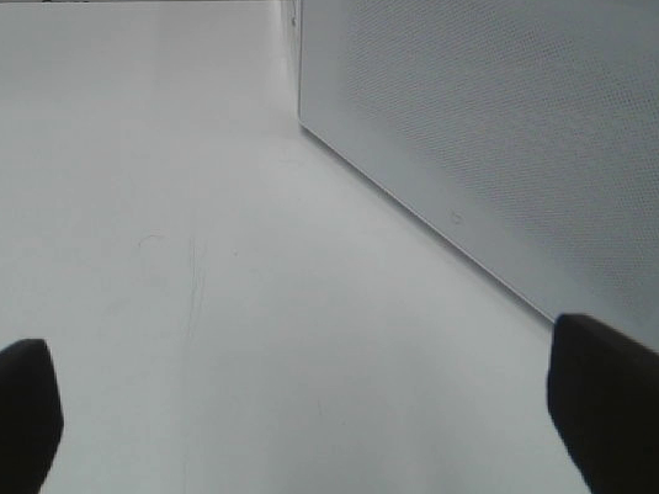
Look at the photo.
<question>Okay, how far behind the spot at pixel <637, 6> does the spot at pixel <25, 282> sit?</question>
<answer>approximately 15.4 centimetres</answer>
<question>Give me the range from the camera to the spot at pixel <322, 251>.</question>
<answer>approximately 45.3 centimetres</answer>
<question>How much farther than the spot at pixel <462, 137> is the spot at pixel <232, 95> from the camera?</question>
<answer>approximately 17.4 centimetres</answer>
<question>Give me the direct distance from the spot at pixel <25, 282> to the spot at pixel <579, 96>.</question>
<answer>approximately 37.3 centimetres</answer>
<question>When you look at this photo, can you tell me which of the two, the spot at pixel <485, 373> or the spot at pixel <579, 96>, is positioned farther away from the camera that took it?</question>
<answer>the spot at pixel <485, 373></answer>
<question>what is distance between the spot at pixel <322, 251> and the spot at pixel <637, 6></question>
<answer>approximately 25.5 centimetres</answer>
